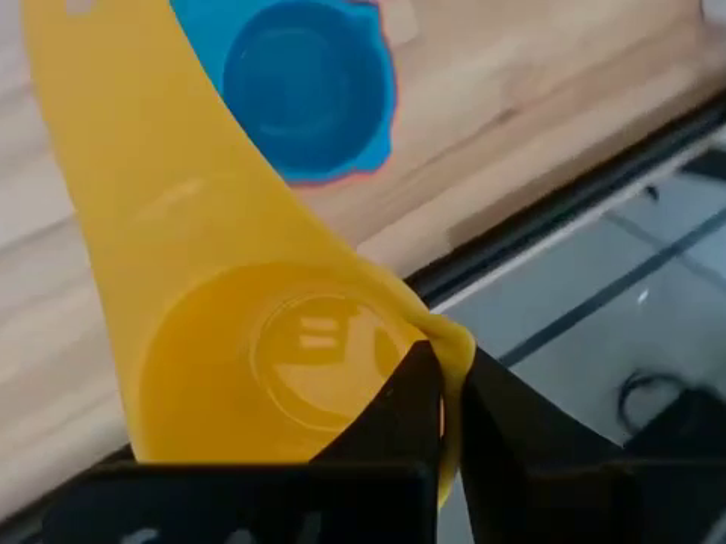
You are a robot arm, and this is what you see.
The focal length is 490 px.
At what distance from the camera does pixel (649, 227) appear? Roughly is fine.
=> About 65 in.
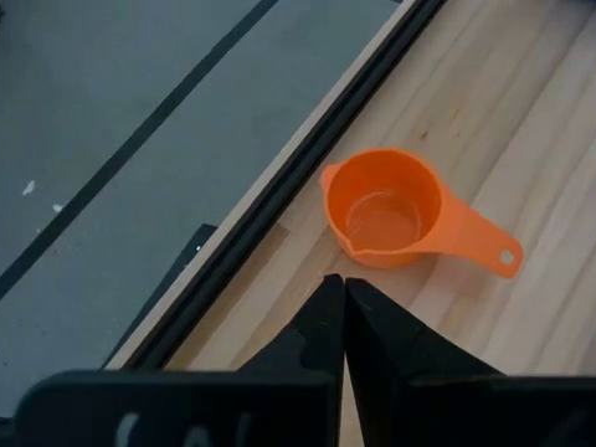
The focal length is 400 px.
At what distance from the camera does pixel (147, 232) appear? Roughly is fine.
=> About 55 in.
